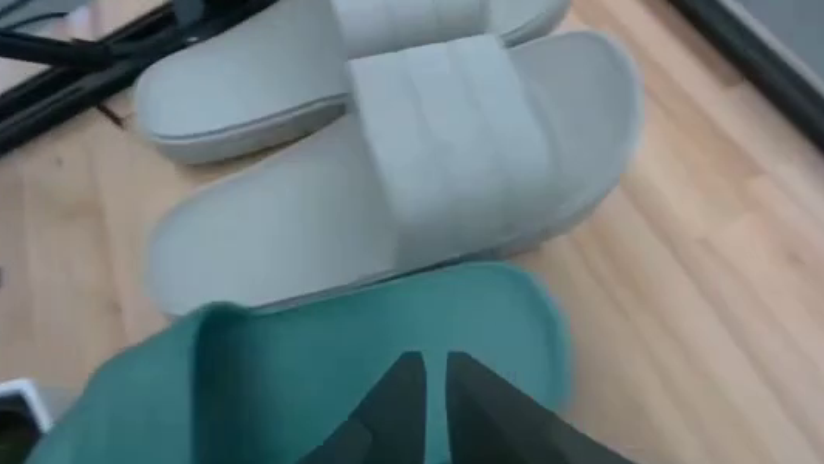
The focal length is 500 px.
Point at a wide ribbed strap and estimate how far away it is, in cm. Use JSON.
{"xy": [456, 138], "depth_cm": 20.3}
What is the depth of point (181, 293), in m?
0.24
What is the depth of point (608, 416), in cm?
33.7
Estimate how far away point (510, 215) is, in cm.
21.0
